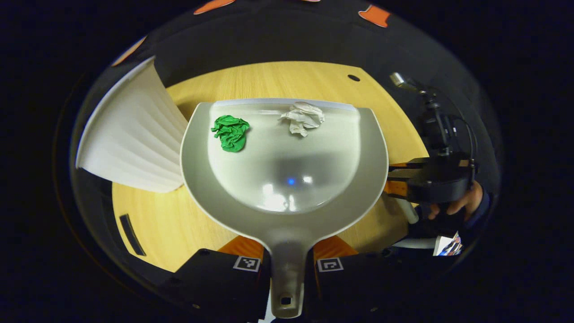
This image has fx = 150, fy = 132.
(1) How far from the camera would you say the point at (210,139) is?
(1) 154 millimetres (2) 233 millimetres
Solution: (1)
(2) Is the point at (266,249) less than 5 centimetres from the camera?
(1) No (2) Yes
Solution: (1)
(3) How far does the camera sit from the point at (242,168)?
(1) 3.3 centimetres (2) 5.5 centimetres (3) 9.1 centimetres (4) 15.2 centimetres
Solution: (4)
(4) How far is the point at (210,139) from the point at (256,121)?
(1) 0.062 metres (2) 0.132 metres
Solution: (1)
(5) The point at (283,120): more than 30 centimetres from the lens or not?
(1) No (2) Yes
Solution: (1)
